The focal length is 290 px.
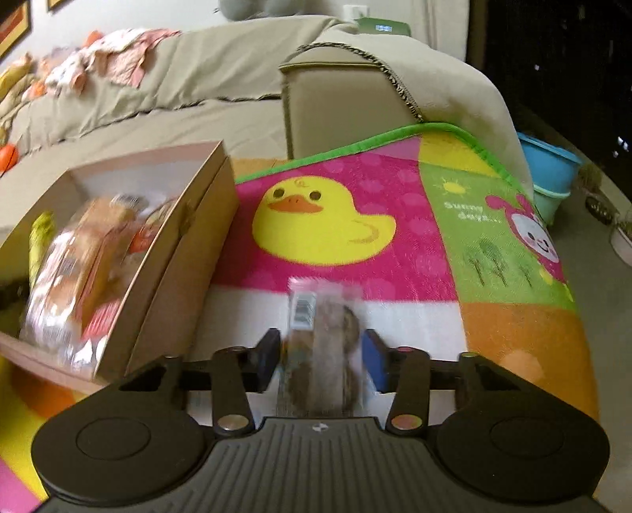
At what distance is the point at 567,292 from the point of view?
0.641 feet

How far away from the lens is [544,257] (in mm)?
218

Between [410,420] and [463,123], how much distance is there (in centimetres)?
32.1

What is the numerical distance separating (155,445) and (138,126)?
953 mm

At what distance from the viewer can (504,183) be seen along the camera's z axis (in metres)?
0.300

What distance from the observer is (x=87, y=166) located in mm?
220

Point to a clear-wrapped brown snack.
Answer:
(322,336)

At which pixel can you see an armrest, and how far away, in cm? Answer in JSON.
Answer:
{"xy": [336, 91], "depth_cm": 27.2}

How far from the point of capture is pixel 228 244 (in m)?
0.227

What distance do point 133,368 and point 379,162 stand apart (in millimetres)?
296

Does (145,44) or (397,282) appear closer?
(397,282)

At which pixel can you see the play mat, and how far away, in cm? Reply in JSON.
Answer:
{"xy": [395, 252], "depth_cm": 21.6}

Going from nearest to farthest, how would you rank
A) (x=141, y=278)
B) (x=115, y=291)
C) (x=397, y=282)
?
1. (x=141, y=278)
2. (x=115, y=291)
3. (x=397, y=282)

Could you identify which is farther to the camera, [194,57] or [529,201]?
[194,57]

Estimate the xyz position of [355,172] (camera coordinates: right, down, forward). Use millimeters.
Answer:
(37, -99, 295)

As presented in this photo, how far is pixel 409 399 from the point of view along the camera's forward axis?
2.58 inches

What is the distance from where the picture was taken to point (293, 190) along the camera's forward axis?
0.905ft

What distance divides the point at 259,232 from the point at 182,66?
2.941ft

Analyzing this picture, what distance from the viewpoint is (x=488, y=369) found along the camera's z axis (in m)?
0.075

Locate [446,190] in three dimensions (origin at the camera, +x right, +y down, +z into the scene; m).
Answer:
(0.132, -0.080, 0.279)
